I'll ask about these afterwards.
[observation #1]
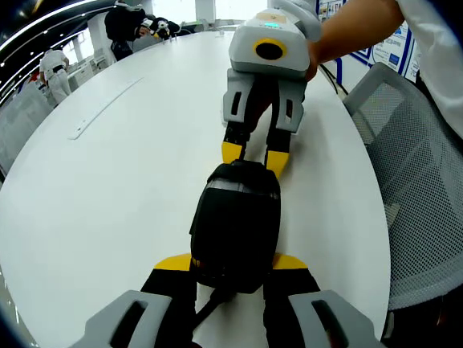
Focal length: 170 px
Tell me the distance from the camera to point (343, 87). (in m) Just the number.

2.080

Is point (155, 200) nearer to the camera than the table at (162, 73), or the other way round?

point (155, 200)

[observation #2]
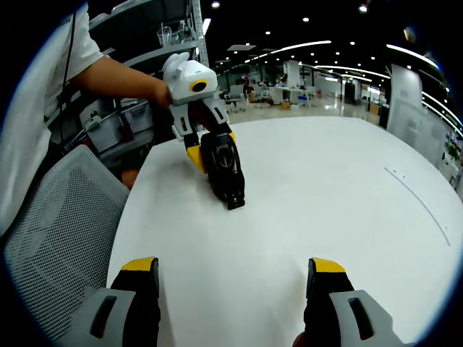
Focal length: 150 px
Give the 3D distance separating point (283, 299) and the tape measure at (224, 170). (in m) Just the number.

0.169

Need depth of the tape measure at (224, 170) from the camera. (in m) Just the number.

0.205

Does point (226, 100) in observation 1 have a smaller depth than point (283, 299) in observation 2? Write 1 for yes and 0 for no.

0

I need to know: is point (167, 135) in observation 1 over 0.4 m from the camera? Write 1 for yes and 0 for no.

0

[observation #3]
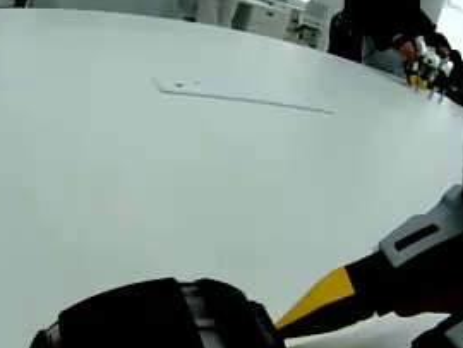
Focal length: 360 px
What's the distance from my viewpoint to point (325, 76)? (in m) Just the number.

0.867

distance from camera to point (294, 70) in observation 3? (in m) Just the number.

0.813

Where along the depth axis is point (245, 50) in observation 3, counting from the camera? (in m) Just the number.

0.851

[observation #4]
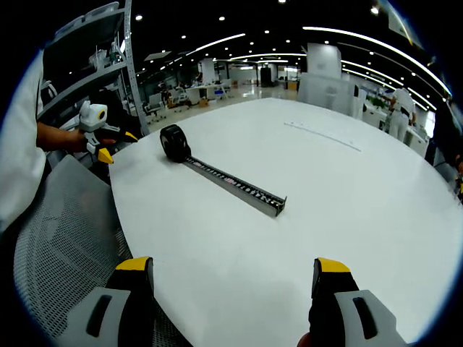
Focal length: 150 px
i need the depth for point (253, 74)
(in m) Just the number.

5.014

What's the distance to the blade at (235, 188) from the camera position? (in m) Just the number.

0.244

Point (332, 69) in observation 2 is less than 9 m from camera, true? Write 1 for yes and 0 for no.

1

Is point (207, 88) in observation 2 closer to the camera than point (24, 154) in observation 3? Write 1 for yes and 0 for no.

1

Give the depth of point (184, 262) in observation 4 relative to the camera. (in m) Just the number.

0.159

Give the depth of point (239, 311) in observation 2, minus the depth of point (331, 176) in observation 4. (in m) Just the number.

-0.150

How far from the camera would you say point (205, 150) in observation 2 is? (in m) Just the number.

0.219

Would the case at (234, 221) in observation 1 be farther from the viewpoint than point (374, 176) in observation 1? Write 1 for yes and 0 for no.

0

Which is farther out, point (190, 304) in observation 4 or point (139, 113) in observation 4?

point (139, 113) in observation 4

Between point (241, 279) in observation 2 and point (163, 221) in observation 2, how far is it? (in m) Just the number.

0.141

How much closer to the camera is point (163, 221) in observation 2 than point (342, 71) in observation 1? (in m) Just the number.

1.788

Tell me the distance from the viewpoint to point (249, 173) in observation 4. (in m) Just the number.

0.276

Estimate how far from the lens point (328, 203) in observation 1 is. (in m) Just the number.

0.169

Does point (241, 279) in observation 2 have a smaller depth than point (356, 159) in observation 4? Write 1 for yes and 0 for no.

1

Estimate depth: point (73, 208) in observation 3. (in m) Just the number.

0.234

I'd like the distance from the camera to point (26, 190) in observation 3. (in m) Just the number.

0.233

